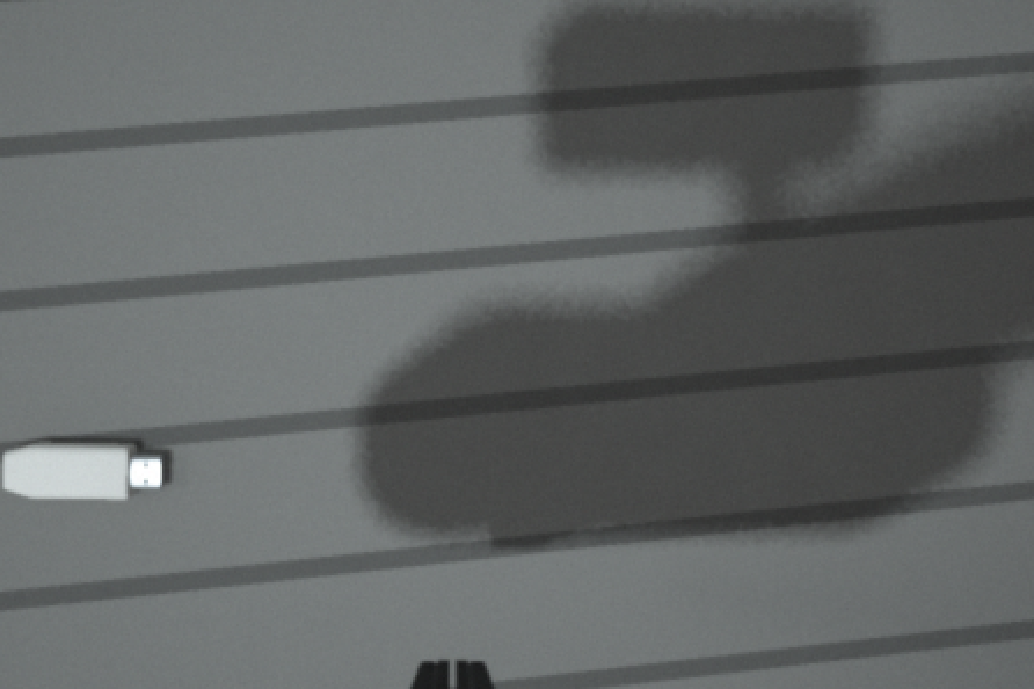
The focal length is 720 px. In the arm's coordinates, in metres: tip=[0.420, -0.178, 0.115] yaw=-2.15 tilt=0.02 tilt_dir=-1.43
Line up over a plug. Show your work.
Plug: pixel (82, 472)
Where the gripper would land: (449, 575)
Offset right in the image ≈ -0.084 m
Offset up in the image ≈ 0.026 m
Image right, in the arm's axes = (cos(yaw), sin(yaw)) = (cos(-2.15), sin(-2.15)) = (-0.547, -0.837)
Image up, in the arm's axes = (-sin(yaw), cos(yaw)) = (0.837, -0.547)
Move = offset right × image right + offset up × image up = -0.084 × (-0.547, -0.837) + 0.026 × (0.837, -0.547) = (0.068, 0.056) m
Target = tip + move = (0.420, -0.178) + (0.068, 0.056) = (0.488, -0.122) m
Length of the move = √(0.068² + 0.056²) = 0.088 m
Lined up to begin with (within 0.02 m)? 0.088 ≥ 0.02, so no
